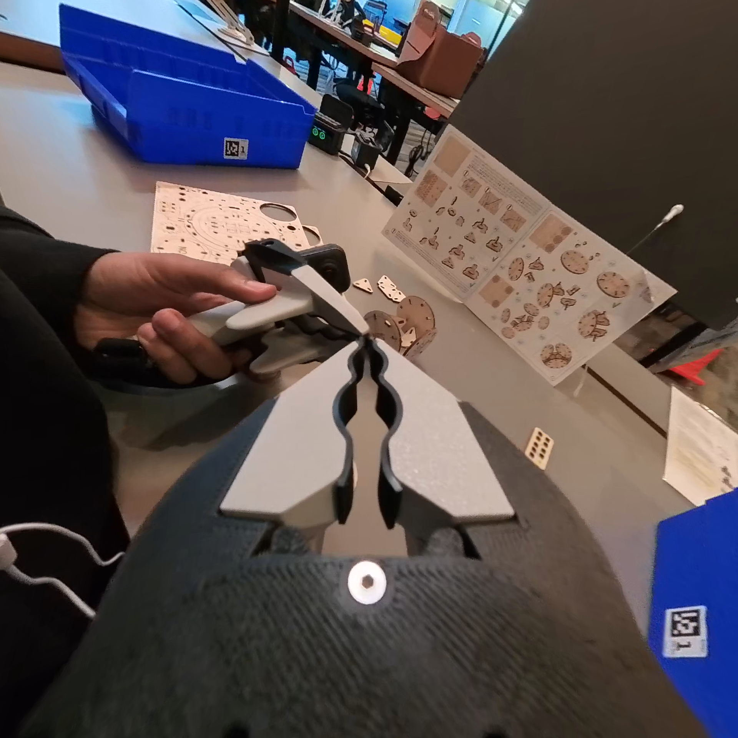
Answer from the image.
The black panel at (x=599, y=140): less than 30 cm from camera?
A. Yes B. No
B
What's the distance from my viewpoint to the table at (x=499, y=399)?
A. 37.7 cm B. 294.8 cm C. 74.8 cm D. 148.5 cm
A
Along the viewing direction, how far away is the instruction sheet at (x=519, y=271)?
A. 29.8 cm B. 44.1 cm C. 65.2 cm
B
Work out how far the blue plastic bin at (x=180, y=100) is from the camera's viewpoint.
A. 61.3 cm B. 39.6 cm
B
Depth of the small perforated ply rectangle at (x=539, y=447) from the viewer?
A. 52.4 cm B. 79.7 cm C. 34.4 cm
C
Does the camera see pixel (x=52, y=506) at a greater distance than pixel (x=611, y=76)?
A. Yes B. No
B
